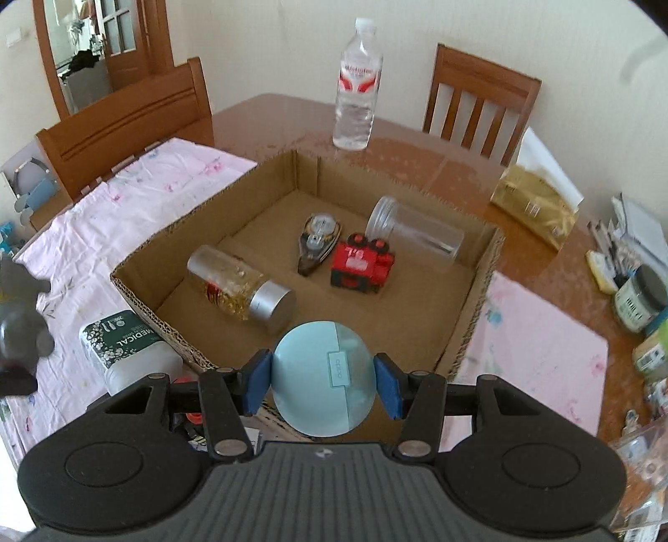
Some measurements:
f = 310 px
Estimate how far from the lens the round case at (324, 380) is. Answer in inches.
5.0 inches or so.

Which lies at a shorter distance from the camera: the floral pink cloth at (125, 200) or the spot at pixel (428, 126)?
The floral pink cloth at (125, 200) is closest.

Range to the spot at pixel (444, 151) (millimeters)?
Roughly 489 millimeters from the viewpoint.

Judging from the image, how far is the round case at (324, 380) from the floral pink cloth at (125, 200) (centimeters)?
Roughly 42.2 centimeters in a straight line.

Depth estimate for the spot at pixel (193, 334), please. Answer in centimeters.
Maybe 25.2 centimeters.

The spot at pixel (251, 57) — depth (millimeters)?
It's 1242 millimeters away.

